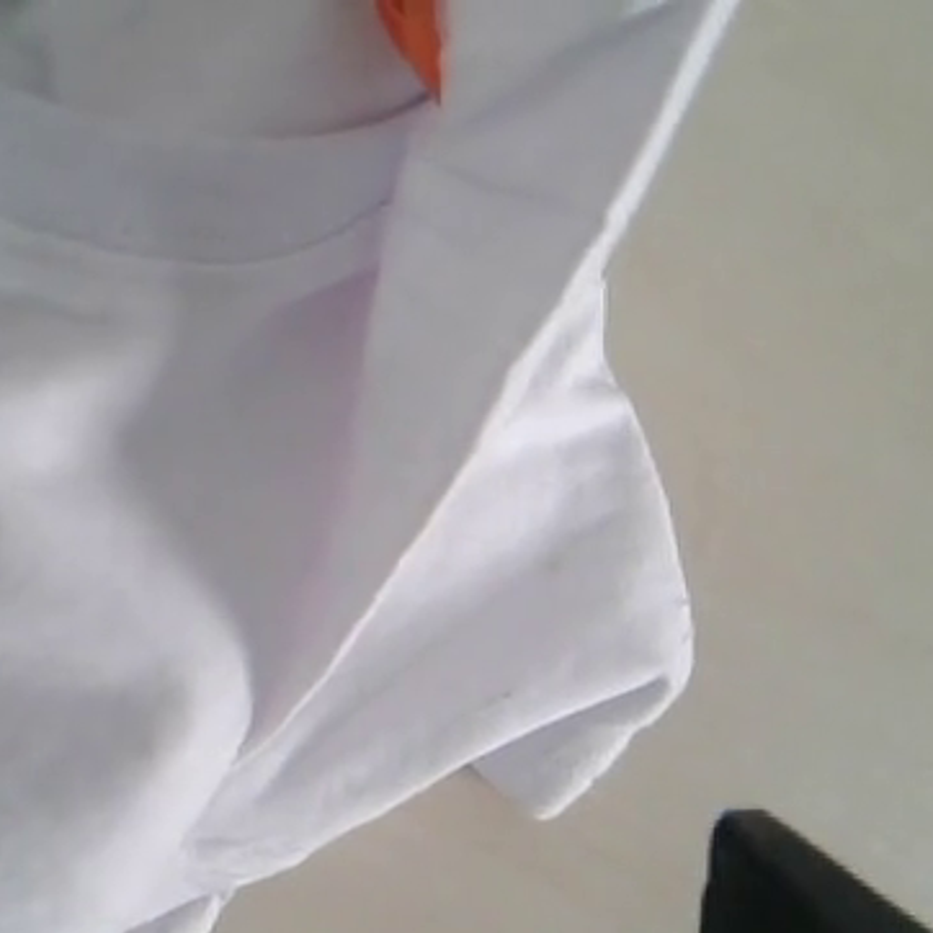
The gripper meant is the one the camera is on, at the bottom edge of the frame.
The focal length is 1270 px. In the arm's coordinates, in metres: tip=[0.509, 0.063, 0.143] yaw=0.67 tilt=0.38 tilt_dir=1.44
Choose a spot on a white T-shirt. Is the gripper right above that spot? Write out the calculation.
White T-shirt: at (114, 478)
Where the gripper would land: (142, 653)
Error right in the picture ≈ -0.006 m
Error up in the picture ≈ 0.036 m
Picture right, in the arm's axes = (cos(yaw), sin(yaw)) = (cos(0.67), sin(0.67)) = (0.784, 0.621)
Picture up, in the arm's axes = (-sin(yaw), cos(yaw)) = (-0.621, 0.784)
Move = error right × picture right + error up × picture up = -0.006 × (0.784, 0.621) + 0.036 × (-0.621, 0.784) = (-0.027, 0.024) m
Target = tip + move = (0.509, 0.063) + (-0.027, 0.024) = (0.482, 0.087) m
Length of the move = √((-0.027)² + 0.024²) = 0.036 m
Lined up (within 0.02 m)? 0.036 ≥ 0.02, so no
